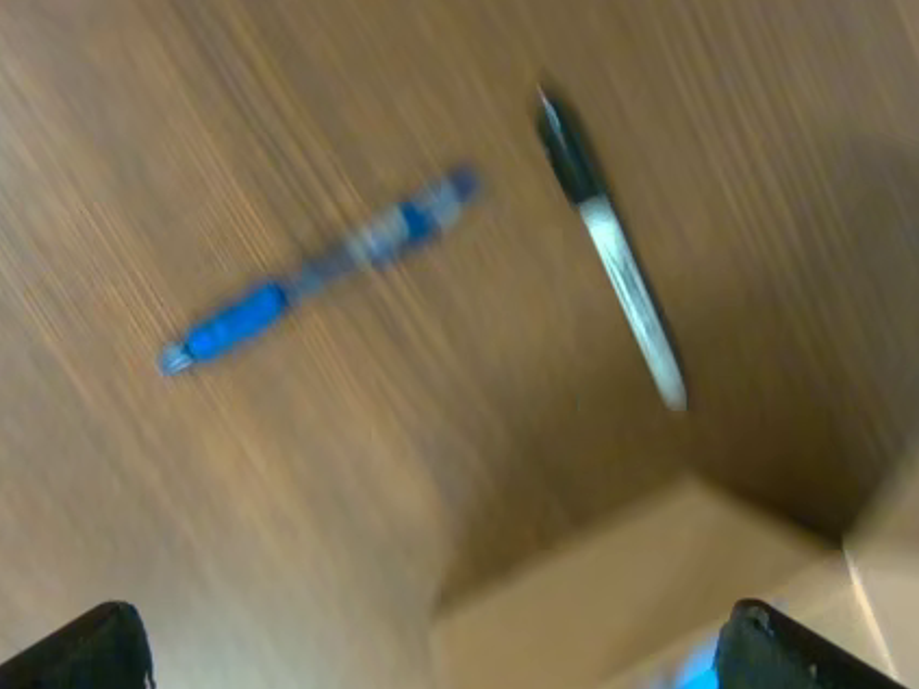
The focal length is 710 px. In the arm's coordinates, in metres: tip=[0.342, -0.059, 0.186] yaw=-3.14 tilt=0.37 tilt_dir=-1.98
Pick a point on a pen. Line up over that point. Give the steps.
Pen: at (409, 224)
Going straight down, the gripper lands at: (368, 409)
Error right in the picture ≈ 0.016 m
Error up in the picture ≈ 0.075 m
Picture right, in the arm's axes = (cos(yaw), sin(yaw)) = (cos(-3.14), sin(-3.14)) = (-1.000, -0.002)
Picture up, in the arm's axes = (-sin(yaw), cos(yaw)) = (0.002, -1.000)
Move = error right * picture right + error up * picture up = 0.016 * (-1.000, -0.002) + 0.075 * (0.002, -1.000) = (-0.016, -0.075) m
Target = tip + move = (0.342, -0.059) + (-0.016, -0.075) = (0.326, -0.134) m
Length of the move = sqrt((-0.016)^2 + (-0.075)^2) = 0.077 m
Already lined up (within 0.02 m)? 0.077 >= 0.02, so no
